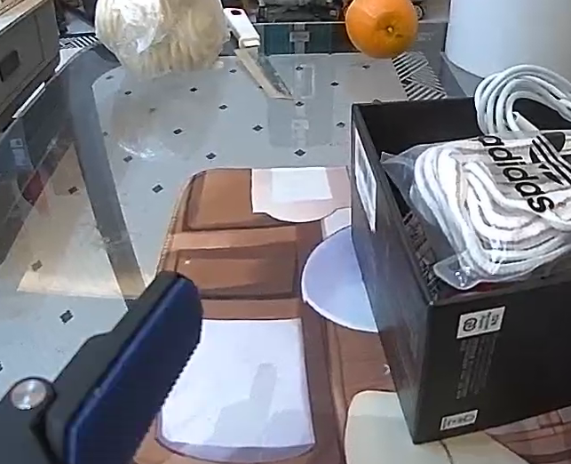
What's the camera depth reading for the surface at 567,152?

0.169 metres.

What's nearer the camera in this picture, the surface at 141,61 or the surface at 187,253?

The surface at 187,253.

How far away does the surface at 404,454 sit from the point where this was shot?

0.176 metres.

